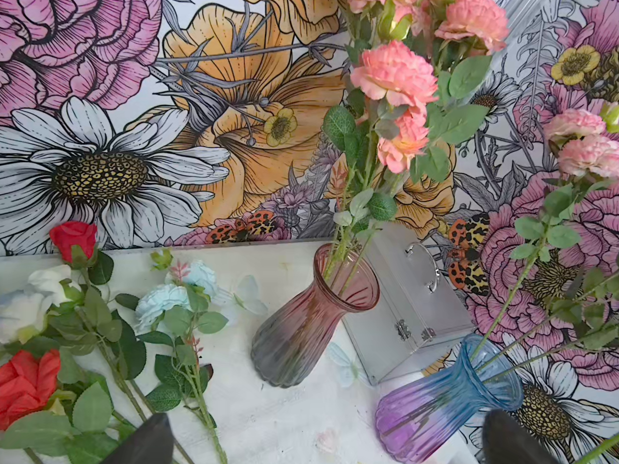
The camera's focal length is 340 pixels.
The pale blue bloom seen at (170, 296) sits 46 cm from the camera.
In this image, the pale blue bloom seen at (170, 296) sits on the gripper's left.
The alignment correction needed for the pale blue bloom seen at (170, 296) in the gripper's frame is 22 cm to the left and 18 cm down.
